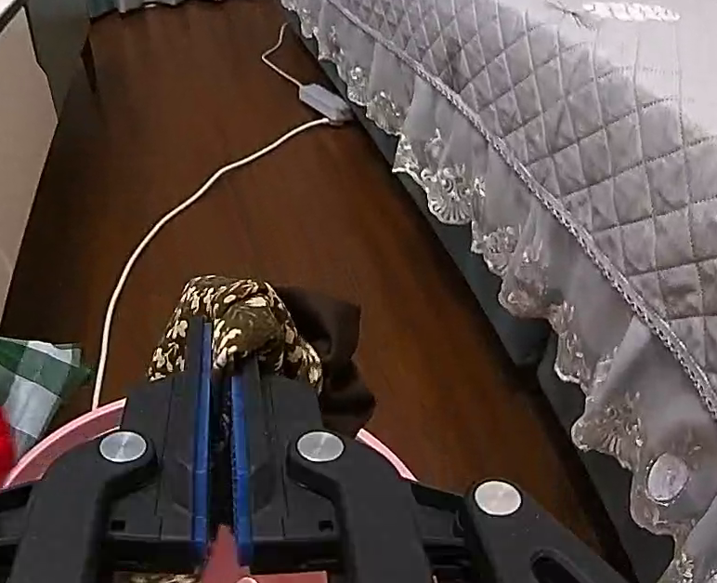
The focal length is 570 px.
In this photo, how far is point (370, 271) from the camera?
32.94 inches

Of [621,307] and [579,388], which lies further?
[579,388]

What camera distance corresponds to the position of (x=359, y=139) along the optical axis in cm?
111.0

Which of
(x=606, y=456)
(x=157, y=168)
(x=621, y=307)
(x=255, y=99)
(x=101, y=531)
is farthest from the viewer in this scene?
(x=255, y=99)

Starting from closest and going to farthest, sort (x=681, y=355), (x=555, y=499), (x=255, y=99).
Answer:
(x=681, y=355)
(x=555, y=499)
(x=255, y=99)

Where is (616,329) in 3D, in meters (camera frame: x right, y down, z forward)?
(0.212, 0.037, 0.433)

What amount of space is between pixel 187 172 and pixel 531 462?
77.8cm

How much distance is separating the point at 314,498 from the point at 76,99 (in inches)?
57.45

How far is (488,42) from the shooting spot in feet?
1.719

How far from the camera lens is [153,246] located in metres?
0.855

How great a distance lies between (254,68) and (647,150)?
1231 millimetres

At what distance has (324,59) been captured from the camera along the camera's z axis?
115.4 cm

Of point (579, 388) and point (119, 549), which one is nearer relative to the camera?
point (119, 549)

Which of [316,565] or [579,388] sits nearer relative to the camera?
[316,565]

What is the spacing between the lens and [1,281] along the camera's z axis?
50.2cm

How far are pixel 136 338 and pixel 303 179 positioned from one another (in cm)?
43.5

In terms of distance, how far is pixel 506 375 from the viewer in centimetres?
69.8

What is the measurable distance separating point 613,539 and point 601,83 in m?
0.443

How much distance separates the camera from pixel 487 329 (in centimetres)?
75.1

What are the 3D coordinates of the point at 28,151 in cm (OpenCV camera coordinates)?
(-42.3, -17.5, 63.1)

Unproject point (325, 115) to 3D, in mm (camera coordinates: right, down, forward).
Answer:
(-64, -372, 1177)

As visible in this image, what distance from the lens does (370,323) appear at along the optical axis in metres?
0.762

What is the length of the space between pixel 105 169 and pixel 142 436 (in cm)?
107.7
